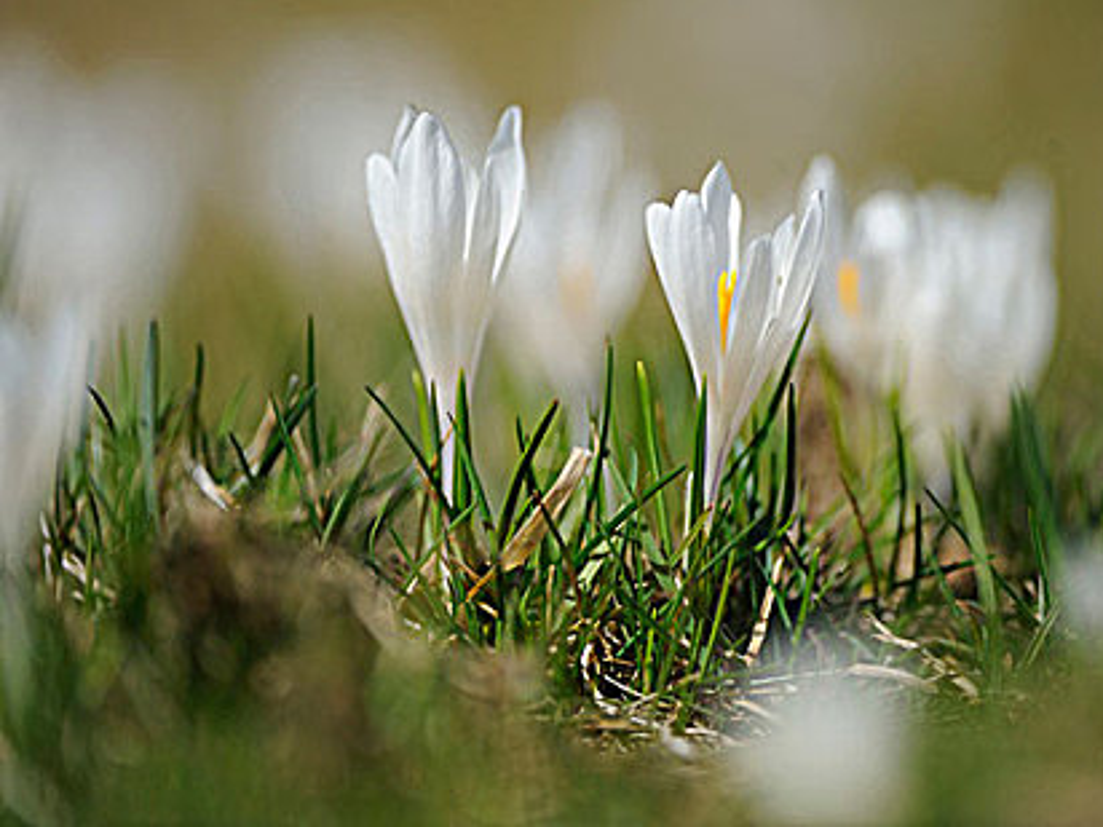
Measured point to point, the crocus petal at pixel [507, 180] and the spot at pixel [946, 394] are 133 mm apart.
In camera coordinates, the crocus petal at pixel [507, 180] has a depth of 457 mm.
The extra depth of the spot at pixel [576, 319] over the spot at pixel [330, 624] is 152 mm.
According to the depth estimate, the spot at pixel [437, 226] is 453 mm from the camera.
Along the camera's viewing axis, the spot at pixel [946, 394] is 542 mm out.
